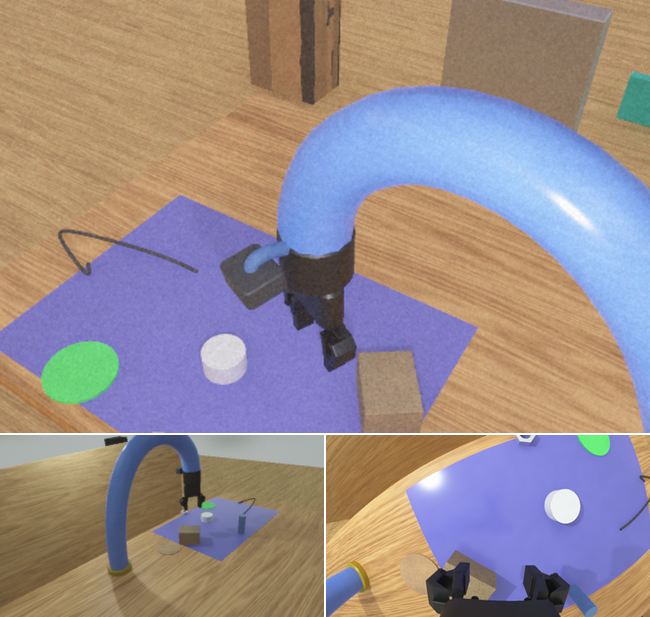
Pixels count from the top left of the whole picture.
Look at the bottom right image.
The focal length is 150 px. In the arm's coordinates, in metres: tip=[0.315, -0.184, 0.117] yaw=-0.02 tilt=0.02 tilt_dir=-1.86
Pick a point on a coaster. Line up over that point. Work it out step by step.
Coaster: at (417, 571)
Where the gripper would land: (494, 542)
Gap right in the picture ≈ -0.154 m
Gap up in the picture ≈ -0.072 m
Picture right, in the arm's axes = (cos(yaw), sin(yaw)) = (cos(-0.02), sin(-0.02)) = (1.000, -0.020)
Picture up, in the arm's axes = (-sin(yaw), cos(yaw)) = (0.020, 1.000)
Move = gap right × picture right + gap up × picture up = -0.154 × (1.000, -0.020) + (-0.072) × (0.020, 1.000) = (-0.155, -0.069) m
Target = tip + move = (0.315, -0.184) + (-0.155, -0.069) = (0.160, -0.253) m
Distance to move = √((-0.155)² + (-0.069)²) = 0.170 m
Lined up to begin with (within 0.02 m)? 0.170 ≥ 0.02, so no
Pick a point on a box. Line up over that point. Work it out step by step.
Box: at (478, 577)
Where the gripper would land: (494, 542)
Gap right in the picture ≈ -0.024 m
Gap up in the picture ≈ -0.042 m
Picture right, in the arm's axes = (cos(yaw), sin(yaw)) = (cos(-0.02), sin(-0.02)) = (1.000, -0.020)
Picture up, in the arm's axes = (-sin(yaw), cos(yaw)) = (0.020, 1.000)
Move = gap right × picture right + gap up × picture up = -0.024 × (1.000, -0.020) + (-0.042) × (0.020, 1.000) = (-0.025, -0.042) m
Target = tip + move = (0.315, -0.184) + (-0.025, -0.042) = (0.290, -0.226) m
Distance to move = √((-0.025)² + (-0.042)²) = 0.049 m
Lined up to begin with (within 0.02 m)? 0.049 ≥ 0.02, so no
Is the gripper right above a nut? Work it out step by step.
Nut: at (523, 441)
Where the gripper would land: (494, 542)
Gap right in the picture ≈ 0.038 m
Gap up in the picture ≈ 0.176 m
Picture right, in the arm's axes = (cos(yaw), sin(yaw)) = (cos(-0.02), sin(-0.02)) = (1.000, -0.020)
Picture up, in the arm's axes = (-sin(yaw), cos(yaw)) = (0.020, 1.000)
Move = gap right × picture right + gap up × picture up = 0.038 × (1.000, -0.020) + 0.176 × (0.020, 1.000) = (0.042, 0.175) m
Target = tip + move = (0.315, -0.184) + (0.042, 0.175) = (0.357, -0.009) m
Distance to move = √(0.042² + 0.175²) = 0.180 m
Lined up (within 0.02 m)? 0.180 ≥ 0.02, so no
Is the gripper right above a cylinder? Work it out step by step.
Cylinder: at (562, 506)
Where the gripper would land: (494, 542)
Gap right in the picture ≈ 0.104 m
Gap up in the picture ≈ 0.072 m
Picture right, in the arm's axes = (cos(yaw), sin(yaw)) = (cos(-0.02), sin(-0.02)) = (1.000, -0.020)
Picture up, in the arm's axes = (-sin(yaw), cos(yaw)) = (0.020, 1.000)
Move = gap right × picture right + gap up × picture up = 0.104 × (1.000, -0.020) + 0.072 × (0.020, 1.000) = (0.105, 0.070) m
Target = tip + move = (0.315, -0.184) + (0.105, 0.070) = (0.420, -0.114) m
Distance to move = √(0.105² + 0.070²) = 0.126 m
Lined up (within 0.02 m)? 0.126 ≥ 0.02, so no
